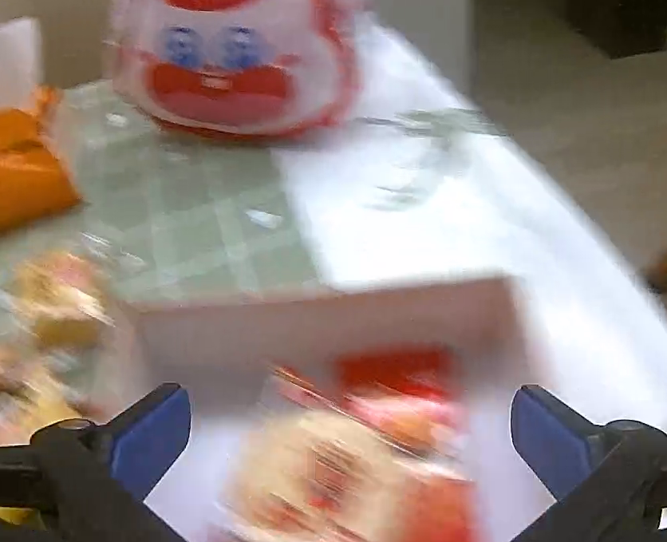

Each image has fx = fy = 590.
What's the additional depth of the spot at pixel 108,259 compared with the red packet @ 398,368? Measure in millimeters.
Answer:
86
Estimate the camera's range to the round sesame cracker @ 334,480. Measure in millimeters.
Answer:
259
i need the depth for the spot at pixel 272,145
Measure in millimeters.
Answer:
466
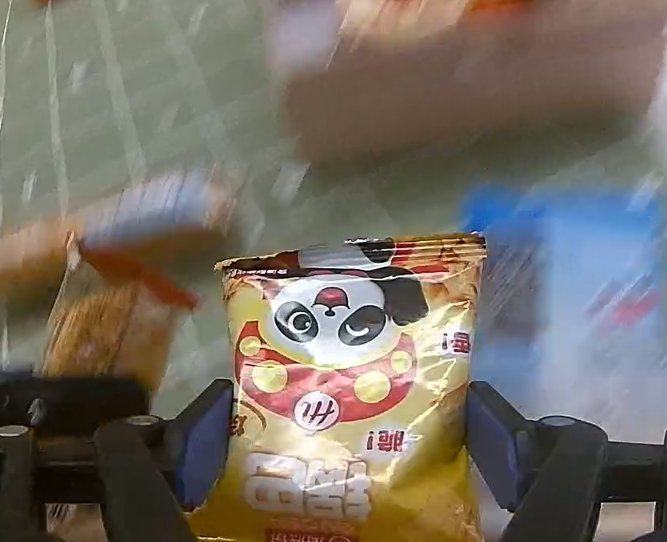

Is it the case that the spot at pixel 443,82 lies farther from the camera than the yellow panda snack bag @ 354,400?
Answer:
yes
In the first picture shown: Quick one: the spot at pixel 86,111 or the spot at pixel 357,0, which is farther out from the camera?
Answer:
spot at pixel 86,111
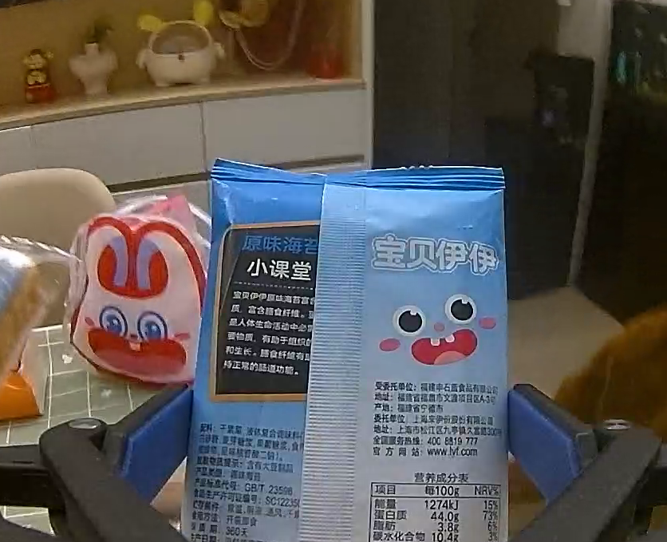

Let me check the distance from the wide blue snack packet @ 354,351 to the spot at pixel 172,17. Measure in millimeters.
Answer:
1589
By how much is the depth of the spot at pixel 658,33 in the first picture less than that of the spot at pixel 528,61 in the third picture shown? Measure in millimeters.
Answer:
339
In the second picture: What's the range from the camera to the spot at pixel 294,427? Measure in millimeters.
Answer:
116
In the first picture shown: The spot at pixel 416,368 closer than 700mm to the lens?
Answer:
yes
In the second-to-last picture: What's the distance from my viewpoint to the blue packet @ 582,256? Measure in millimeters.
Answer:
230
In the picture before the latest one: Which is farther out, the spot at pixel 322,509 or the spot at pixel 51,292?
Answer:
spot at pixel 51,292
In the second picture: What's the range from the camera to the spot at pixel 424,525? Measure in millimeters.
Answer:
110
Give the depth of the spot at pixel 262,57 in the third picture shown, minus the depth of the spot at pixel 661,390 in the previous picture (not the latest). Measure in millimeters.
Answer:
1398
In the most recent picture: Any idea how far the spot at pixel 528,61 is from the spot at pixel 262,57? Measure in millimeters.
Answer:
1242
